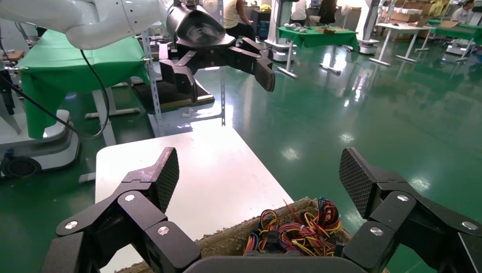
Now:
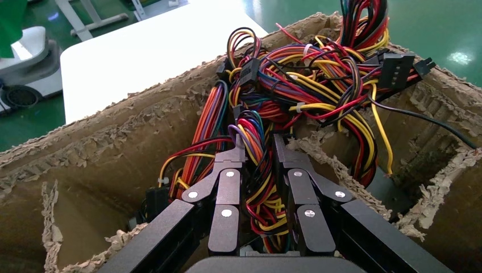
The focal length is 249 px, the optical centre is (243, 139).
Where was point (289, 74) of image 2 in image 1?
[292, 240]
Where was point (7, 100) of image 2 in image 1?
[6, 169]
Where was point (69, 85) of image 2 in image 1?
[102, 179]
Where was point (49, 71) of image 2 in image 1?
[58, 149]
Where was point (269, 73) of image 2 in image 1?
[282, 238]
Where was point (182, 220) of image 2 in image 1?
on the gripper
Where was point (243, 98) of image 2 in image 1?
[267, 247]
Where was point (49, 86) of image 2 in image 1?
[52, 161]
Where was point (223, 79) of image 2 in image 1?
[255, 233]
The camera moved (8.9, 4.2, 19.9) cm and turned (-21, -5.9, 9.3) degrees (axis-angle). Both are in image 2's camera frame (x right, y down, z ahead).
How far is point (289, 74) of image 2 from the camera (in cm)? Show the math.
Same point in image 1: (292, 240)
Lens distortion: small
Without the rotation = (292, 240) rotated by (21, 5.9, -9.3) degrees = (323, 135)
Parallax in y = 135 - 74 = 61 px
Pixels from centre = 135 - 139 = -4 px
Depth = (focal length * move down - pixels from centre * move ahead) / parallax = (249 * 4.2 - (-4) * 19.9) / 61 = (1045.8 - (-79.6)) / 61 = 1125.4 / 61 = 18.4 cm
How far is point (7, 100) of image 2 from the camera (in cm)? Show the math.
Same point in image 1: (6, 169)
Lens distortion: small
Without the rotation = (6, 169) rotated by (21, 5.9, -9.3) degrees = (51, 111)
Parallax in x = 51 - 7 = 44 px
Pixels from centre = 51 - 243 = -192 px
Depth = (focal length * move right - pixels from centre * move ahead) / parallax = (249 * 8.9 - (-192) * 19.9) / 44 = (2216.1 - (-3820.8)) / 44 = 6036.9 / 44 = 137.2 cm
